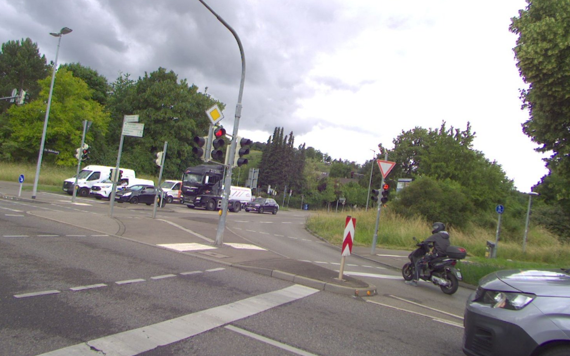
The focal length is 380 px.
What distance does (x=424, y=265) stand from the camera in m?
9.96

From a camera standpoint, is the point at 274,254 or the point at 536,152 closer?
the point at 274,254

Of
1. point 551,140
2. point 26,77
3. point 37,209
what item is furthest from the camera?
point 26,77

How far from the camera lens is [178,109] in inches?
2123

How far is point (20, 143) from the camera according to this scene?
41515 millimetres

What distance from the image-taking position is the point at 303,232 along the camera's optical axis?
2251 centimetres

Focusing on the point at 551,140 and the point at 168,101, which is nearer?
the point at 551,140

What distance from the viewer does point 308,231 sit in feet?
76.4

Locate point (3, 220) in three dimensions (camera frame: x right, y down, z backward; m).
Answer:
(-7.73, 1.12, -9.98)

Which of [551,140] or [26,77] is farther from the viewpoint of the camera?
[26,77]

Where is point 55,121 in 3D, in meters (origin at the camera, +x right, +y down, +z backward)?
(-27.88, -6.67, -44.97)

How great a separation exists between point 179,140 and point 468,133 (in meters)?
39.0

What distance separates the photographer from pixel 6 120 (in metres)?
41.9

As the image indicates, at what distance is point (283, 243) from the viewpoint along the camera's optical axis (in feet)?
49.9

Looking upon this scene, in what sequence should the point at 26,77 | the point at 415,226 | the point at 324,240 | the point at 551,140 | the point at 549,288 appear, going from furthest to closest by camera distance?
the point at 26,77
the point at 415,226
the point at 324,240
the point at 551,140
the point at 549,288

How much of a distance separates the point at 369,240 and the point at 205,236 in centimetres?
1101

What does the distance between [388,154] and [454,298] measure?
36.5 m

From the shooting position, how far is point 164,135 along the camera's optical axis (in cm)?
5370

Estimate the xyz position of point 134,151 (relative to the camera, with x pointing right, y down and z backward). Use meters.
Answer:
(-20.86, -3.51, -51.74)

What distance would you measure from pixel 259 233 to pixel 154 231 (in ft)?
21.6

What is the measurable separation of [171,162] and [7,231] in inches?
1838

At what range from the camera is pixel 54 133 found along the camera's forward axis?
41.9 meters

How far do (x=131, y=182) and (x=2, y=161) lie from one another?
24132 mm
